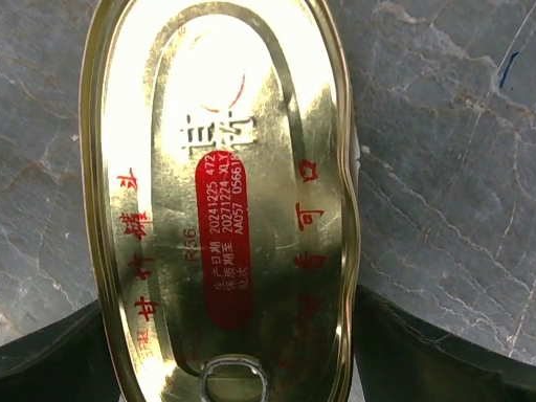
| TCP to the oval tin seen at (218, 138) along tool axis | 0.9 cm |
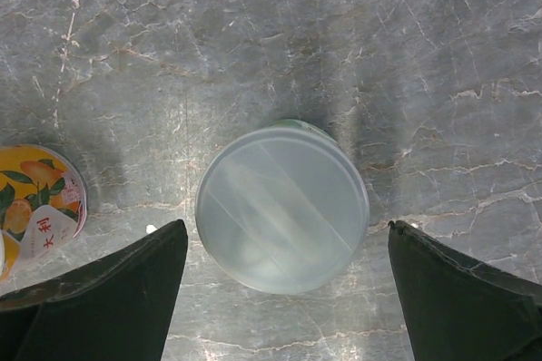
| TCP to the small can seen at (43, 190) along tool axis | 3.4 cm |
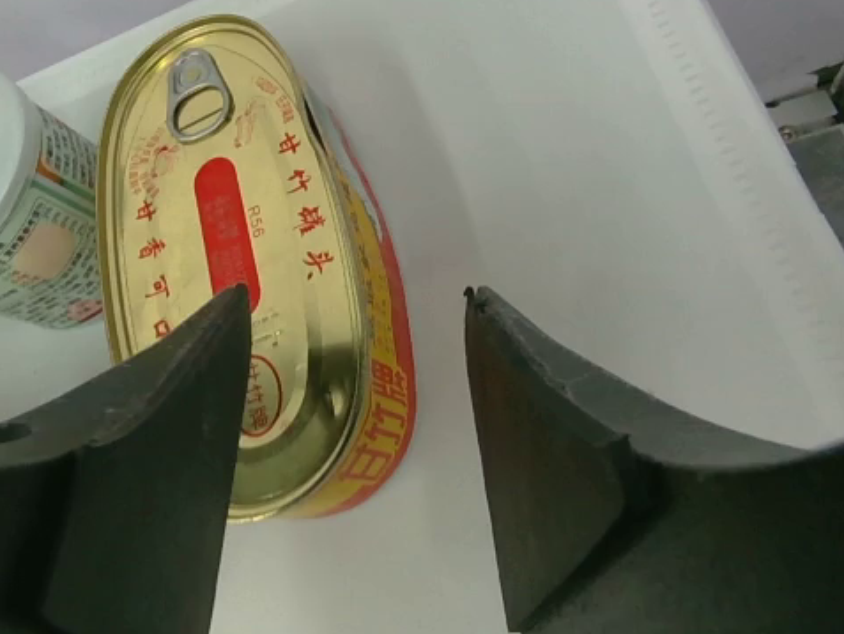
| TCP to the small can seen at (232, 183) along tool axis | 5.0 cm |
